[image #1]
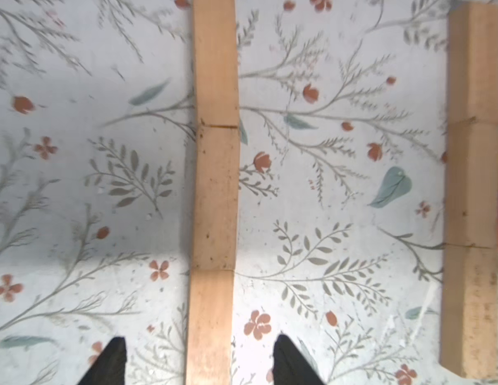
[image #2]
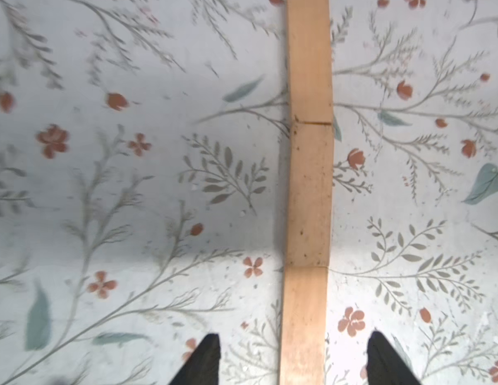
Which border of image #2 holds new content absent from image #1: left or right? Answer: left
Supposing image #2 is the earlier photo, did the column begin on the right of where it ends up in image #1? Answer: yes
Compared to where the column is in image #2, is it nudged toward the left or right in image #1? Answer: left
